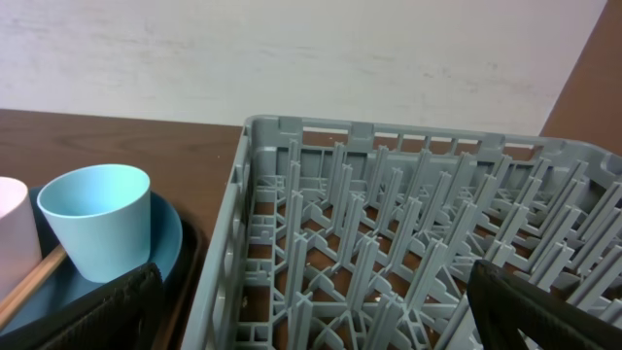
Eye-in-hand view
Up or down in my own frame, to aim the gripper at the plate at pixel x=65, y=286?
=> To aim directly at the plate at pixel x=65, y=286, the end effector must shift, in its own frame, down.
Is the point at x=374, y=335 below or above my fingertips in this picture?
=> In the picture, the point at x=374, y=335 is below the fingertips.
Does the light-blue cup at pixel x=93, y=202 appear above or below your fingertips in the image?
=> In the image, the light-blue cup at pixel x=93, y=202 is above the fingertips.
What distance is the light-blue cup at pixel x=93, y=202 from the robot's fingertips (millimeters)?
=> The light-blue cup at pixel x=93, y=202 is located 264 mm from the end effector's fingertips.
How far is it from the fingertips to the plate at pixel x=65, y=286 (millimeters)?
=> The plate at pixel x=65, y=286 is located 272 mm from the end effector's fingertips.
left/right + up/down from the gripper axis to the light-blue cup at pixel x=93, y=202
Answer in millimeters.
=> The in-plane displacement from the gripper axis to the light-blue cup at pixel x=93, y=202 amounts to 192 mm left and 68 mm down.
